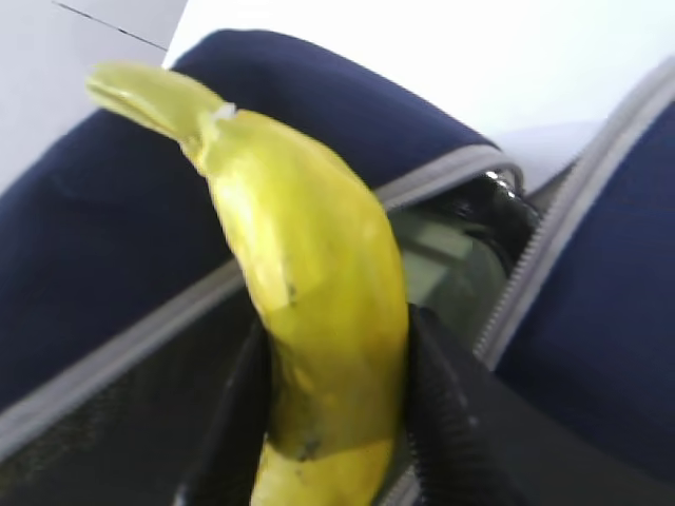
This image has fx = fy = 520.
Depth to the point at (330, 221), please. 0.094 m
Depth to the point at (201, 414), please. 0.076 m
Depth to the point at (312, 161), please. 0.097 m
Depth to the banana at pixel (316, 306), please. 0.094 m
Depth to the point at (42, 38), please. 0.885 m
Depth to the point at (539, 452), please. 0.067 m
